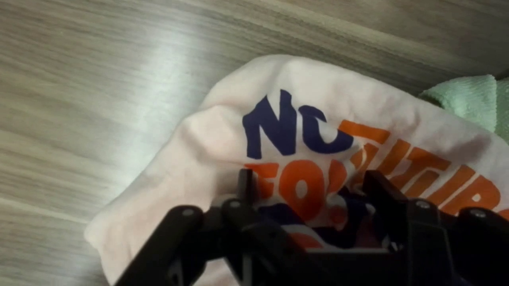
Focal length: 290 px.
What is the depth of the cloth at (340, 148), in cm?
16.0
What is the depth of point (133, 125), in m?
0.195
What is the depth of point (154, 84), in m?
0.194
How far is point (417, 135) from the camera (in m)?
0.162
